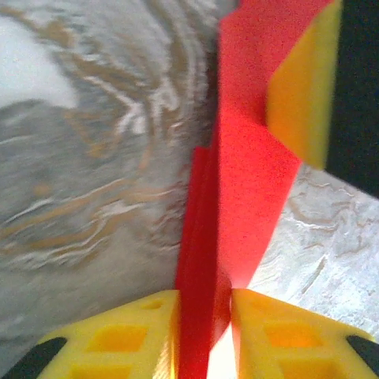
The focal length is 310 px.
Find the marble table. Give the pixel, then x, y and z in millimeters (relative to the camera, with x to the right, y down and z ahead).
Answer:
[61,198], at (-29, 2, 70)

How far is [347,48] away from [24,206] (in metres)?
0.074

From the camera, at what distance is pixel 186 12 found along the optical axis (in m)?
0.084

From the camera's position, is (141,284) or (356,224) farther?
(356,224)

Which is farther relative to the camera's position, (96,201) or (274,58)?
(274,58)

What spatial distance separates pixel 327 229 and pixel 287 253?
1.42 inches

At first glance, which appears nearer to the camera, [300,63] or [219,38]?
[300,63]

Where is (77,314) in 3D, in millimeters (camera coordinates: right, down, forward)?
(-27, 31, 76)

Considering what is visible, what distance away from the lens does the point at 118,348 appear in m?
0.072

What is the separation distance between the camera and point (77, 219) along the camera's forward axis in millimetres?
73

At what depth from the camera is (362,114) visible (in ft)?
0.198

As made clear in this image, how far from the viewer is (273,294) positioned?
13.1cm

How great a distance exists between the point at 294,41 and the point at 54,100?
0.087 m

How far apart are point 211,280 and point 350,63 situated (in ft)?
0.233

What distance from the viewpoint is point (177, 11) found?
0.082 meters

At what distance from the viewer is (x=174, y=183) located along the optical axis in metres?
0.089

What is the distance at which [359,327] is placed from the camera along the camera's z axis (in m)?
0.205

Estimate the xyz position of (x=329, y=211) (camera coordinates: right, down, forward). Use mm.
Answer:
(71, 11, 153)
